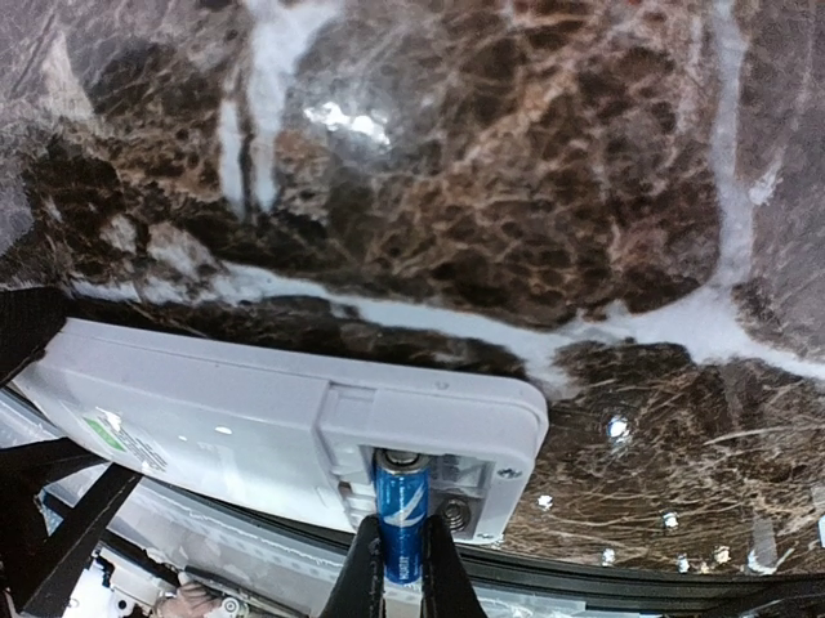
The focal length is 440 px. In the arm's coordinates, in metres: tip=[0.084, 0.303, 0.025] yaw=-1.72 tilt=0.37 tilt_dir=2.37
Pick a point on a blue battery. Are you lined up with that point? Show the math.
Blue battery: pixel (400, 513)
Spot straight below the gripper: (402, 533)
Gap right in the picture ≈ 0.000 m
Gap up in the picture ≈ 0.021 m
Picture right, in the arm's axes = (cos(yaw), sin(yaw)) = (cos(-1.72), sin(-1.72)) = (-0.149, -0.989)
Picture up, in the arm's axes = (-sin(yaw), cos(yaw)) = (0.989, -0.149)
Move = gap right × picture right + gap up × picture up = 0.000 × (-0.149, -0.989) + 0.021 × (0.989, -0.149) = (0.021, -0.003) m
Target = tip + move = (0.084, 0.303) + (0.021, -0.003) = (0.105, 0.300) m
Length of the move = √(0.021² + (-0.003)²) = 0.021 m
Lined up (within 0.02 m)? 0.021 ≥ 0.02, so no
